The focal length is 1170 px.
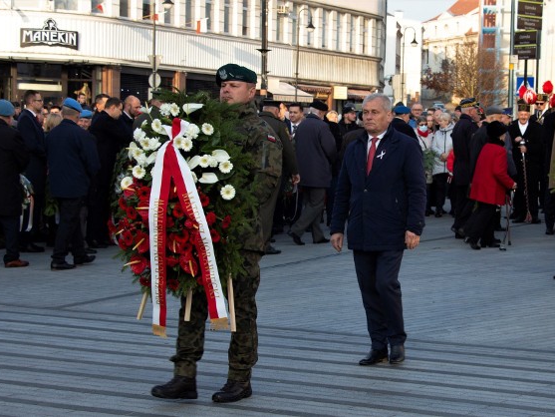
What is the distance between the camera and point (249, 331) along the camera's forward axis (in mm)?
7186

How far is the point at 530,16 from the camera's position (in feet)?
147

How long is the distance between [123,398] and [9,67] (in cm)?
4153

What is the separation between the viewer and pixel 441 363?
848cm

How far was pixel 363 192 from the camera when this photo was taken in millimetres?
8555

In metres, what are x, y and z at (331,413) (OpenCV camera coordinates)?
(0.32, 1.20, 6.86)

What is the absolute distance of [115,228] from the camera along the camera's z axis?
7.19 meters

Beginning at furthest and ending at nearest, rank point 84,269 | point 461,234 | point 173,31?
1. point 173,31
2. point 461,234
3. point 84,269

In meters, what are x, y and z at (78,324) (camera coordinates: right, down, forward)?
(-1.70, 0.99, 9.99)

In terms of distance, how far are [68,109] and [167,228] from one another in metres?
7.80

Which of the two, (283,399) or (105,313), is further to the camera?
(105,313)

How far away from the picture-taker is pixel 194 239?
6.87 metres

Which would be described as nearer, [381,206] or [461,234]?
[381,206]

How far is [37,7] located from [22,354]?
39781 mm

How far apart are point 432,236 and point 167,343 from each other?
1002 cm

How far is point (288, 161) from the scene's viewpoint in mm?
14796

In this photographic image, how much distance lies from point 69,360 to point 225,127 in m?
2.37

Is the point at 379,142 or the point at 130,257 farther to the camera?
the point at 379,142

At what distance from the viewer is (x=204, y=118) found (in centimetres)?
710

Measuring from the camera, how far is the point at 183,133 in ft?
22.8

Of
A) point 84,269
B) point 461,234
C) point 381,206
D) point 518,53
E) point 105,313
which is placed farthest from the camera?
point 518,53

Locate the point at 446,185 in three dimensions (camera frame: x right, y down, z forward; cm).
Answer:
(345, -48, 2376)

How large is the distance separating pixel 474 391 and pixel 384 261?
1.31m
